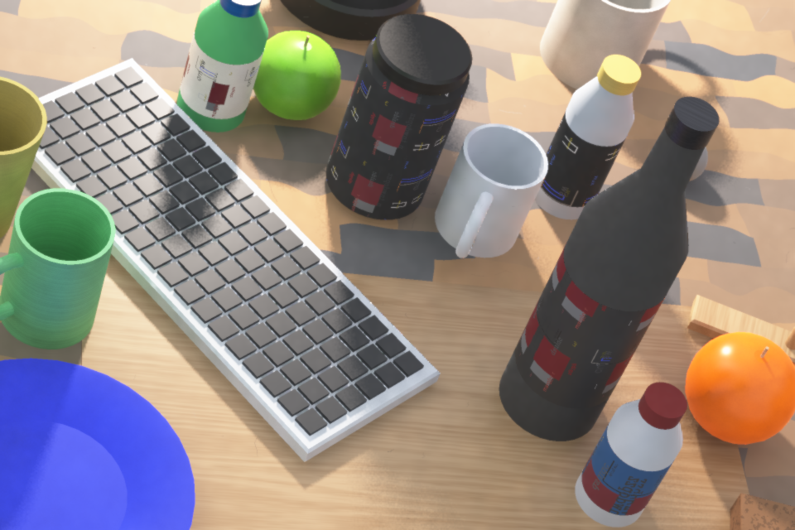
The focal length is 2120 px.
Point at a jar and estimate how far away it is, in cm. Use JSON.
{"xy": [399, 116], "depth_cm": 152.5}
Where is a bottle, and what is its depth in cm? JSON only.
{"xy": [607, 286], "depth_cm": 139.5}
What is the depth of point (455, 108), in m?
1.540
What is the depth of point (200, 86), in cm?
159.8
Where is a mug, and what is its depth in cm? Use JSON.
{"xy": [484, 202], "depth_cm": 155.5}
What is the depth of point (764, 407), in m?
1.508
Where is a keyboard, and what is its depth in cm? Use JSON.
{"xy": [228, 262], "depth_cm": 152.5}
